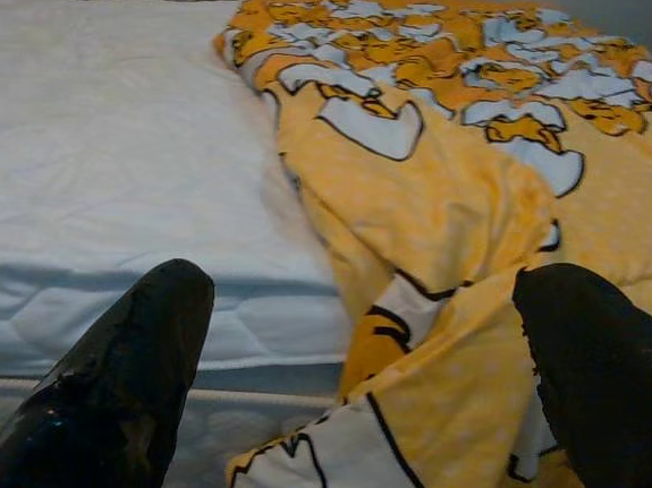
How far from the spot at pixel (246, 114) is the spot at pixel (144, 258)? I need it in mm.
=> roughly 313 millimetres
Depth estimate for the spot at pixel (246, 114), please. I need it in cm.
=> 64.9 centimetres, roughly.
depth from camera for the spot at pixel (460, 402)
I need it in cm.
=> I'd say 32.9 centimetres.
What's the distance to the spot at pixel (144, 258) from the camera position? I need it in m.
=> 0.408 metres from the camera.
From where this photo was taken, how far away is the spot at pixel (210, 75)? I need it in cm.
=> The depth is 78.2 centimetres.
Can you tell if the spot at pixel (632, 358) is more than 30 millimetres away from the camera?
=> yes
